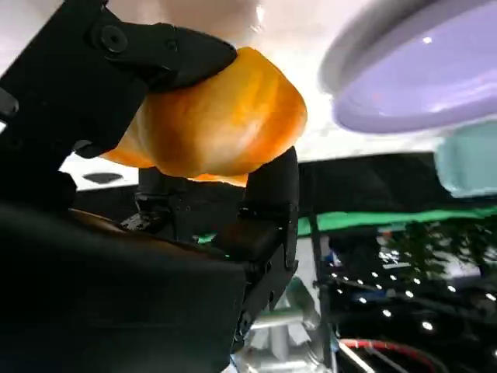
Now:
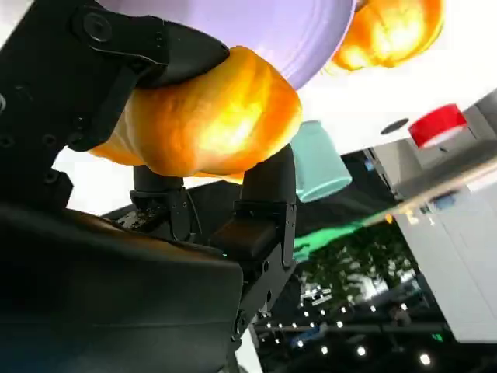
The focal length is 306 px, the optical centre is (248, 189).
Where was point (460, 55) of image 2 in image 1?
out of view
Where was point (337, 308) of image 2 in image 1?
[412, 279]
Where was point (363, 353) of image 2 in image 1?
[429, 327]
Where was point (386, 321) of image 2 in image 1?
[465, 305]
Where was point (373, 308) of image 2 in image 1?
[451, 289]
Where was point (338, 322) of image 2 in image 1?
[408, 292]
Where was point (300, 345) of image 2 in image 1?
[363, 301]
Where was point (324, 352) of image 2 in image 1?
[387, 315]
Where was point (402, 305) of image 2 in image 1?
[488, 294]
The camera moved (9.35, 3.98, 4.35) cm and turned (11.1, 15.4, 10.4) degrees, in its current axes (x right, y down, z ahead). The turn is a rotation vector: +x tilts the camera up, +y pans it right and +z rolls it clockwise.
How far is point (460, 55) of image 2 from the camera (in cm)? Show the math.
Match in image 1: out of view, so can't triangulate
Depth ≈ 39.6 cm
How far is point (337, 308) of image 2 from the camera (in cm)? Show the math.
Match in image 1: (412, 279)
Lens distortion: small
Without the rotation = (412, 279) rotated by (-11.1, -15.4, -10.4) degrees = (342, 311)
Shift in x = 342 − 337 = 5 px, too small to triangulate
Depth ≈ 408.9 cm
